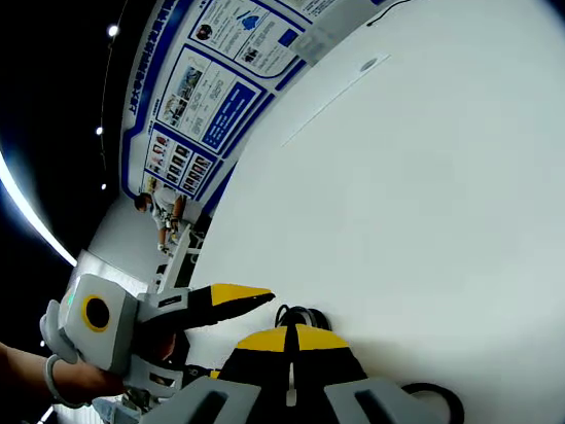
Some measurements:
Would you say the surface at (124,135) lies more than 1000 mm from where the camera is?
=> yes
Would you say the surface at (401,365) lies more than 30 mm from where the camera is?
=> yes
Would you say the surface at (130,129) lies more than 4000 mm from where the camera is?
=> no
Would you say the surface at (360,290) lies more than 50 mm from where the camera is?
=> yes
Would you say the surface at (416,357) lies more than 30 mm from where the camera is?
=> yes
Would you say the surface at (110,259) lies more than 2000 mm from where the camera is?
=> yes
